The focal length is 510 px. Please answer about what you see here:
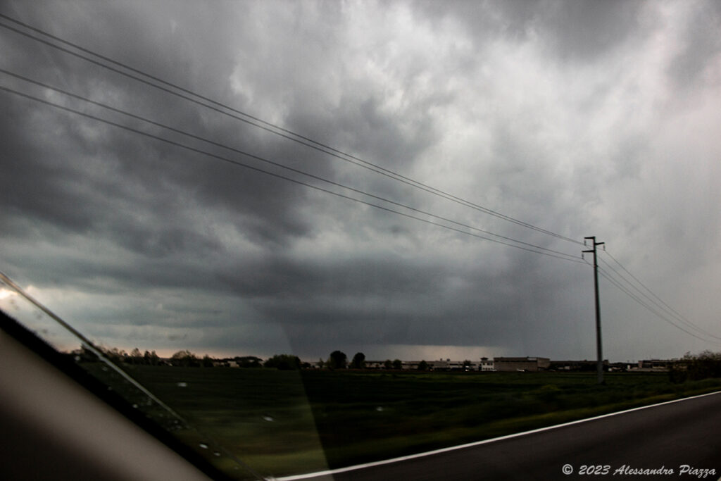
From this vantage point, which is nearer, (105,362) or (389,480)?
(105,362)

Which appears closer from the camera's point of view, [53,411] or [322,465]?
[53,411]

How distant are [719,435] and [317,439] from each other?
11166mm

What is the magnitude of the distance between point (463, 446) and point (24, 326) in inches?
389

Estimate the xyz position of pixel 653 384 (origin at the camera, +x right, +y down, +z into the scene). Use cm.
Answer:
(2600, 1276, 4556)

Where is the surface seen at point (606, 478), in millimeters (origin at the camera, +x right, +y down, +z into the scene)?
(3633, 3514, 7570)

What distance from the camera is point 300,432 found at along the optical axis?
7.34m

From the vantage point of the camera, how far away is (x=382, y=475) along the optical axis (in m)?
7.44

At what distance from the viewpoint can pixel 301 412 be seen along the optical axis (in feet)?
21.0

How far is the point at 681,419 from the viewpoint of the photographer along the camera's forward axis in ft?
53.6

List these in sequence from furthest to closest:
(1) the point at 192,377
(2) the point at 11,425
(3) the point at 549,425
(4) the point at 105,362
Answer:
1. (3) the point at 549,425
2. (1) the point at 192,377
3. (4) the point at 105,362
4. (2) the point at 11,425

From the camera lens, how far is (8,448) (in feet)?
6.78

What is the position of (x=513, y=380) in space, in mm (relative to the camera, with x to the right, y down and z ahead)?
(14617, 13374, 48938)

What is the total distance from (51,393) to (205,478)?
3.55ft

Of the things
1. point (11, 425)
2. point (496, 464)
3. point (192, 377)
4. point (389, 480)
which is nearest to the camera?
point (11, 425)

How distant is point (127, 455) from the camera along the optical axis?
253cm

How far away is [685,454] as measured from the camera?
31.3 ft

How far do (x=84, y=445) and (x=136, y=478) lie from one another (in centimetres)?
35

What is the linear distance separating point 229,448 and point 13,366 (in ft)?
12.3

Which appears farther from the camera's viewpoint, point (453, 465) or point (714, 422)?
point (714, 422)

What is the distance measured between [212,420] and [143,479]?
101 inches

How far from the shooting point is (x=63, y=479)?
86.4 inches

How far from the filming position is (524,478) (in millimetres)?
7508
